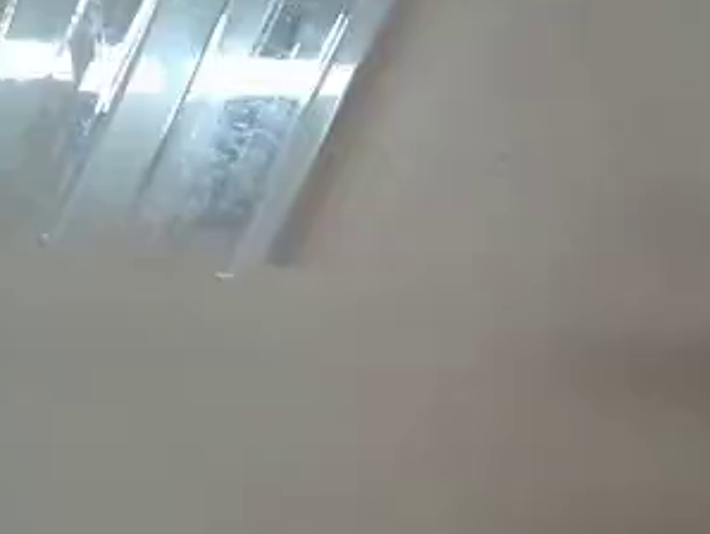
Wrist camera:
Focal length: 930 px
the holder @ (103, 87) camera range - 58.6 cm.
distance from camera to pixel (422, 39) - 54.8 cm.
pixel (110, 442) rearward offset from pixel (596, 70) - 9.1 cm.
spatial distance pixel (596, 70) to the holder @ (103, 87) - 29.5 cm.
distance from camera to pixel (127, 129) - 58.9 cm.
